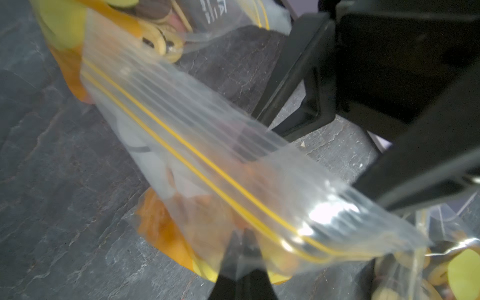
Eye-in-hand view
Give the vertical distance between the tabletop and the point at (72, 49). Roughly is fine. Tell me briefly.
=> It's 4 cm up.
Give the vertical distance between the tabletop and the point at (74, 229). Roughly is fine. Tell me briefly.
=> It's 0 cm up.
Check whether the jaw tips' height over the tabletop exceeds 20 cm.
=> No.
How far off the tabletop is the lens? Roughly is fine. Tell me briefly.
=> The camera is at 18 cm.
